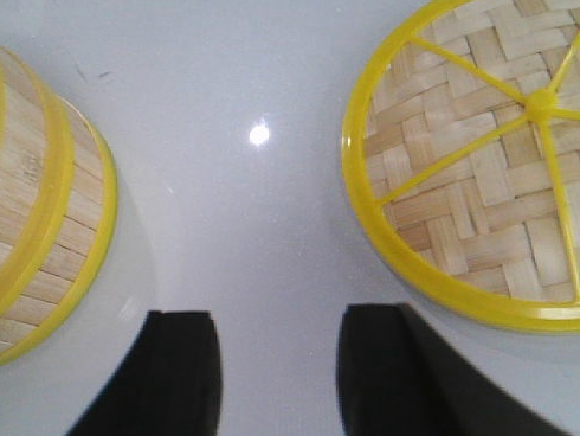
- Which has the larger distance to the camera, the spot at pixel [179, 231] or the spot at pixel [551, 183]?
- From the camera's viewpoint, the farther of the spot at pixel [179, 231] and the spot at pixel [551, 183] is the spot at pixel [179, 231].
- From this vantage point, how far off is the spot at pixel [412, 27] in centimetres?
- The depth of the spot at pixel [412, 27] is 38.0 centimetres.
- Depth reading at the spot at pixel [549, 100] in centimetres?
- Seen from the camera, the spot at pixel [549, 100] lies at a depth of 31.3 centimetres.
